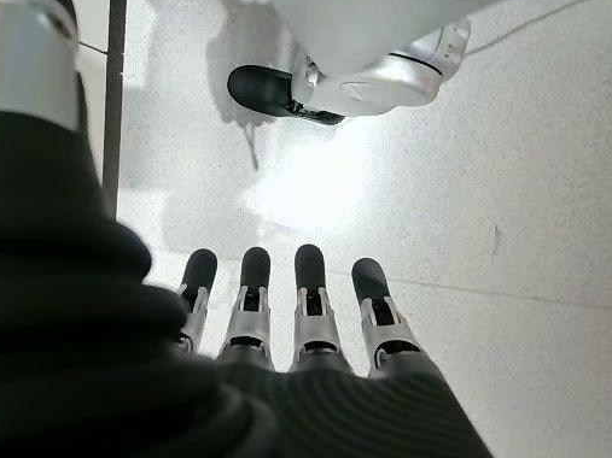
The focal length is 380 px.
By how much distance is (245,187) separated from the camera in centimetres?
58.8

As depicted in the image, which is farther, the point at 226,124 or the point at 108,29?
the point at 226,124

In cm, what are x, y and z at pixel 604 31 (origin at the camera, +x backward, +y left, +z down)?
(-58.1, -42.7, -28.9)

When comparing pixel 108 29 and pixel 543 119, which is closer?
pixel 108 29

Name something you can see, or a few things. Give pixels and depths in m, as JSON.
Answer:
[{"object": "floor", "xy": [536, 159], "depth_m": 0.623}]

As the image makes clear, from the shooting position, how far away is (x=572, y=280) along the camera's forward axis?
2.246ft

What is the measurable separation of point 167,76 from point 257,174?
0.653 feet

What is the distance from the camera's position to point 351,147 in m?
0.589

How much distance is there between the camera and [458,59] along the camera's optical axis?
273mm

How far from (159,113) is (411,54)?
413 millimetres

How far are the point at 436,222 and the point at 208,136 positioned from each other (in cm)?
38.4

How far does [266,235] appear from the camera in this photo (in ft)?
2.010

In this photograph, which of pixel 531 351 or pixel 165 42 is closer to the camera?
pixel 165 42

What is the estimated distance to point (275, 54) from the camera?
54.1cm

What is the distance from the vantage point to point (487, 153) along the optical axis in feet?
2.008

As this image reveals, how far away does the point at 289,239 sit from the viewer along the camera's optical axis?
61.8 centimetres

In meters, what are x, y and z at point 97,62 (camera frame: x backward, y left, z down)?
(-0.430, 0.255, -0.204)

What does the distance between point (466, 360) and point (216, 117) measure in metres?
0.573
